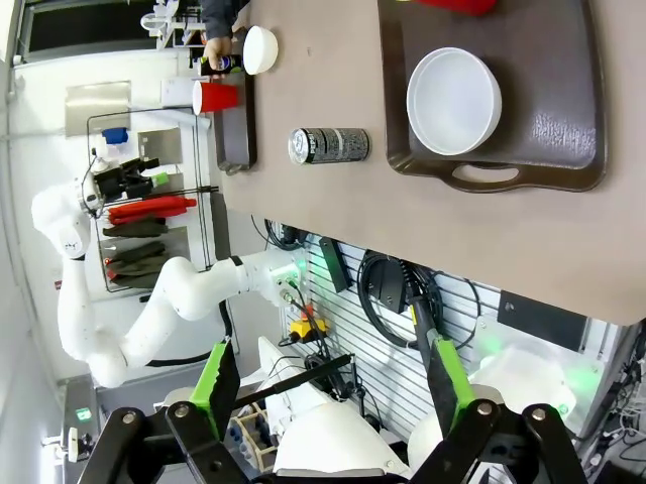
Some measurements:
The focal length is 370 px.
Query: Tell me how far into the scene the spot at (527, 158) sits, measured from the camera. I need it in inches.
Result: The camera is 13.0 in from the spot at (527, 158).
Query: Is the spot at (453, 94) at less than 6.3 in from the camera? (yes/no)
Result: no
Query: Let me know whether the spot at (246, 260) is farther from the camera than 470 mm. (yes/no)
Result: yes
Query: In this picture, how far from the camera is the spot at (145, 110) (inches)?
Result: I'd say 133.7 in.
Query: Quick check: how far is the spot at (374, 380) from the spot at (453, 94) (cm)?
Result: About 73.7 cm, straight-line.
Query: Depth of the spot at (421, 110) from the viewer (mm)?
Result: I'd estimate 389 mm.
